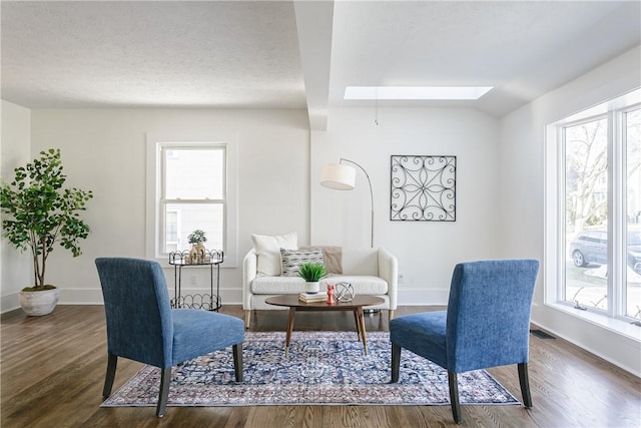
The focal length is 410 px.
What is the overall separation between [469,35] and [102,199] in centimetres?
466

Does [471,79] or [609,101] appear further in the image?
[471,79]

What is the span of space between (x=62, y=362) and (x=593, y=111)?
488 cm

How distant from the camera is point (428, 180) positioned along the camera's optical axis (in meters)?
5.20

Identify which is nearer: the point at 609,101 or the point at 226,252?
the point at 609,101

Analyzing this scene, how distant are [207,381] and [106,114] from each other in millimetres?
4034

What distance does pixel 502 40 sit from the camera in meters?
3.20

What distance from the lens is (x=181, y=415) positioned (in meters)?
2.29

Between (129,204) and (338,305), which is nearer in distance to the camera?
(338,305)

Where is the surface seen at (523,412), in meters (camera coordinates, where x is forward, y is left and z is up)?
(2.34, -1.17, -1.14)

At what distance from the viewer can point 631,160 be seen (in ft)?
11.0

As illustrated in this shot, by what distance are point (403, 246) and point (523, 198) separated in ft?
4.93

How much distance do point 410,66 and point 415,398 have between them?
284 centimetres

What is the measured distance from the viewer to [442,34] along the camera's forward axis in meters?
3.11

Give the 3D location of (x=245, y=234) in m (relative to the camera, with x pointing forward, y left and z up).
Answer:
(5.26, 0.97, -0.26)

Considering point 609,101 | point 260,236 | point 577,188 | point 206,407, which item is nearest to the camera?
point 206,407

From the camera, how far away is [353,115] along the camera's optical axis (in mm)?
5223

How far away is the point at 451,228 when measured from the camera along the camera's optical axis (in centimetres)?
521

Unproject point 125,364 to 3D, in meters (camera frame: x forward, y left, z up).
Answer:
(3.10, 1.49, -1.15)

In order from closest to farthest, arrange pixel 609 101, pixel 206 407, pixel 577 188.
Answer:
1. pixel 206 407
2. pixel 609 101
3. pixel 577 188

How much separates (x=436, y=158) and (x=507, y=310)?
317 cm

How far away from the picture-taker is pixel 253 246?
4801 mm

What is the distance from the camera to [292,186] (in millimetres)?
5254
